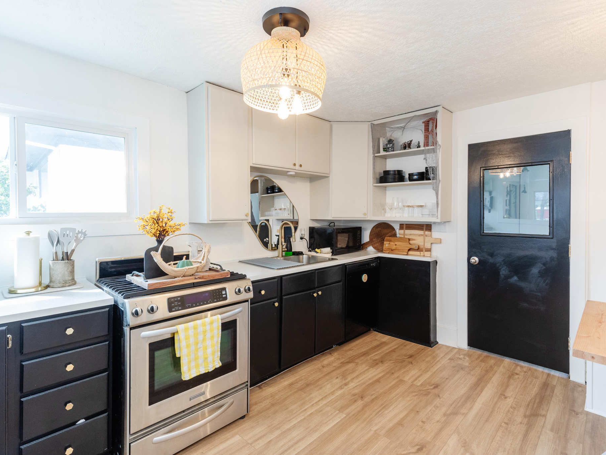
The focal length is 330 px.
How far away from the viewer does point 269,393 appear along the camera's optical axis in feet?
8.10

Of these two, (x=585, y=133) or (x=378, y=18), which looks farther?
(x=585, y=133)

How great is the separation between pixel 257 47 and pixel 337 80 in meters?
1.15

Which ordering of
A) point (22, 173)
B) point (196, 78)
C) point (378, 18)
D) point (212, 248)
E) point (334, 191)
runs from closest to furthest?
point (378, 18) → point (22, 173) → point (196, 78) → point (212, 248) → point (334, 191)

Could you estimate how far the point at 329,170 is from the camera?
11.9 ft

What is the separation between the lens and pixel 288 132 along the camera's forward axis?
3159 mm

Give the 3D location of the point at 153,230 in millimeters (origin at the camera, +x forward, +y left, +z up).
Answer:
(2046, 935, -20)

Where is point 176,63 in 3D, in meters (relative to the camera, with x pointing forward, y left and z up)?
(2.23, 0.87, 1.12)

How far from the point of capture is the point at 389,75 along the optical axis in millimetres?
2443

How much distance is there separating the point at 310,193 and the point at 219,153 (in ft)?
4.80

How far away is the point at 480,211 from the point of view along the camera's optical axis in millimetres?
3131

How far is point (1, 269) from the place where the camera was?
1962mm

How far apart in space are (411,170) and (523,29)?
185 cm

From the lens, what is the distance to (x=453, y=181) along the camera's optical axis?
3.34 m

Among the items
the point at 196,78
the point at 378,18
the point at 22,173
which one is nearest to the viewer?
the point at 378,18

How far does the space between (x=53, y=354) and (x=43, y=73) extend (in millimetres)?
1723

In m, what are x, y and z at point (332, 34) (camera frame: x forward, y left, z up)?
(1.89, -0.17, 1.12)

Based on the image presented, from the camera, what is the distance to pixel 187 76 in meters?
2.45

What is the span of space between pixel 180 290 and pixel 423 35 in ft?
6.70

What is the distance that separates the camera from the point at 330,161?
11.9 ft

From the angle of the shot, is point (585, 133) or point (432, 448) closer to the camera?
point (432, 448)

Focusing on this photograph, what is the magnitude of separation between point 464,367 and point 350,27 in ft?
9.26
